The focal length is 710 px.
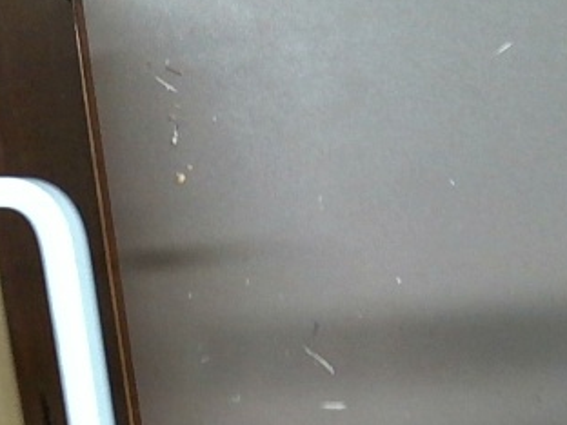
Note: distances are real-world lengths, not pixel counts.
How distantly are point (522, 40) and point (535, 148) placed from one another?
0.043 meters

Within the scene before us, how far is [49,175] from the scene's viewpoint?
0.256 metres

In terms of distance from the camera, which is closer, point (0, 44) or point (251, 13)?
point (0, 44)

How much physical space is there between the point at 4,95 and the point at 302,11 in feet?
0.453

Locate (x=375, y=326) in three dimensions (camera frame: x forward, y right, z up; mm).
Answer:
(319, 40, -51)

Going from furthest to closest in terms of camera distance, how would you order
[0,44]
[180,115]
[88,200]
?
[180,115] > [88,200] > [0,44]

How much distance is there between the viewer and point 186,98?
0.320 metres

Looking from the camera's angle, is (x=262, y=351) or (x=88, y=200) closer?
(x=88, y=200)

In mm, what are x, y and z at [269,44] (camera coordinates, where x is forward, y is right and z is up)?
(315, -7, 71)

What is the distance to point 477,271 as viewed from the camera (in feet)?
1.030

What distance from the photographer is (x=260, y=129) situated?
1.043 ft

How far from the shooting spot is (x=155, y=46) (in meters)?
0.319

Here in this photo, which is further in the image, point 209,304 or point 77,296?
point 209,304

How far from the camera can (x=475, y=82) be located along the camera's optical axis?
1.014ft

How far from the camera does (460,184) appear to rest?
1.024 ft

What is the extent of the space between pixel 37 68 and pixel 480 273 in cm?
19.9

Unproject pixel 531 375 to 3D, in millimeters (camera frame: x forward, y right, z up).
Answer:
(314, 105, -71)

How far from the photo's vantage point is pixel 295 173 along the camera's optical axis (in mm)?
318

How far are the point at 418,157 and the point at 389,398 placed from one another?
4.21 inches

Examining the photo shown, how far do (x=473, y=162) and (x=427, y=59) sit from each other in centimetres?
4.7

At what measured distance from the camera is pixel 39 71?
26.0cm

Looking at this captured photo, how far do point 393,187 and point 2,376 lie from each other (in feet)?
0.618

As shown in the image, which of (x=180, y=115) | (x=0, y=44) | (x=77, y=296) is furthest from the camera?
(x=180, y=115)
